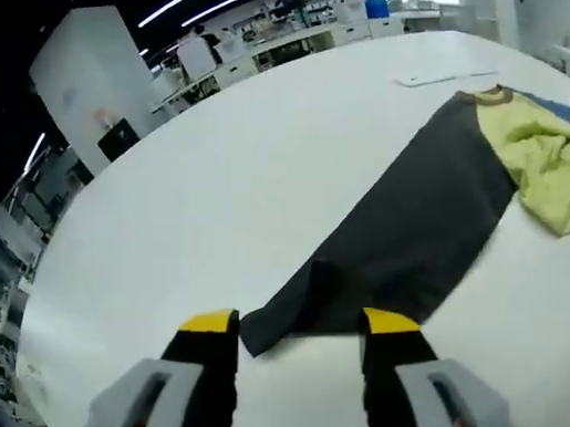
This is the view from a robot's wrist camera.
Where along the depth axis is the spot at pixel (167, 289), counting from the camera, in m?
0.239
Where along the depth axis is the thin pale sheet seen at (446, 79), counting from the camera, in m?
0.331
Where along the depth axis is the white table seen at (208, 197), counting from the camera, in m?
0.330
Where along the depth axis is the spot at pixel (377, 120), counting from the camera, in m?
0.304
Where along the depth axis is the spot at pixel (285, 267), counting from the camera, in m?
0.204
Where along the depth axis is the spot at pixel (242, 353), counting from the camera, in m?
0.162
